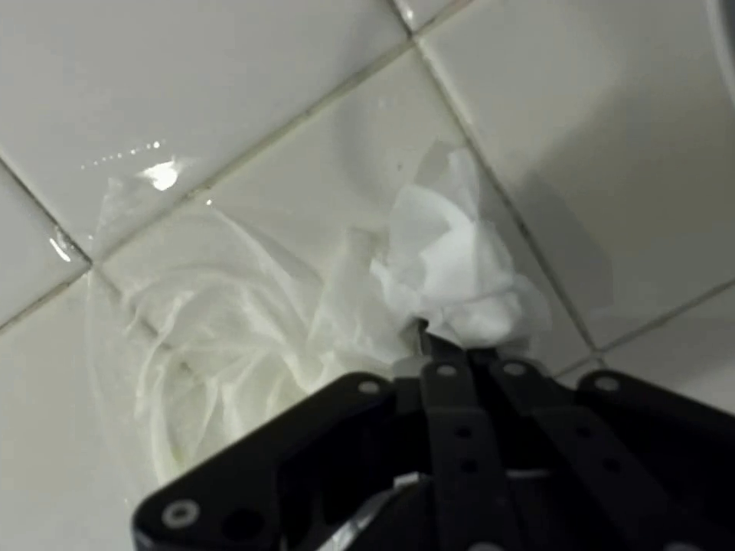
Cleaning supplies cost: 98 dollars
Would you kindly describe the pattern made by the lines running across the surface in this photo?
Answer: Thin, dark grout lines cross one another to form a grid of square-looking tiles.
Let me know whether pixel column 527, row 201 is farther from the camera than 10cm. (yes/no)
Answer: yes
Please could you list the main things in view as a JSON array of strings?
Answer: ["black gripper", "crumpled white tissue-like material", "pale tiles", "grout lines"]
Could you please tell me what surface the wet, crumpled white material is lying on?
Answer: On a tiled surface
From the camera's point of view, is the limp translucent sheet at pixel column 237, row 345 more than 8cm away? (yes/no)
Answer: yes
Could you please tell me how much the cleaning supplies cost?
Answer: 98 dollars
